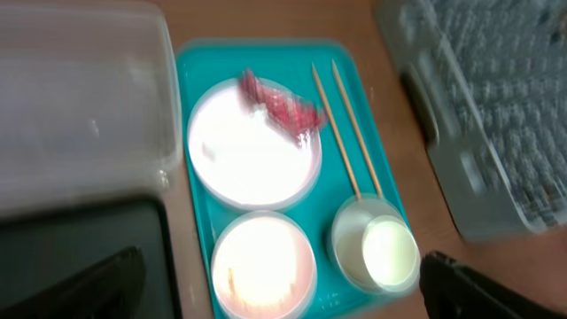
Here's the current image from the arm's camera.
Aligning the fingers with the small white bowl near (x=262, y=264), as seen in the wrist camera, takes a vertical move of 19.8 centimeters down.
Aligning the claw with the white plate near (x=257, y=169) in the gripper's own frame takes 3.7 centimeters to the left and 11.5 centimeters down.
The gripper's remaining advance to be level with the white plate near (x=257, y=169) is 28.3 centimeters.
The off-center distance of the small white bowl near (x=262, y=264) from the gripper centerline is 2.6 centimeters to the left.
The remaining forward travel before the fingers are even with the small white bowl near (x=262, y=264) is 19.0 centimeters.
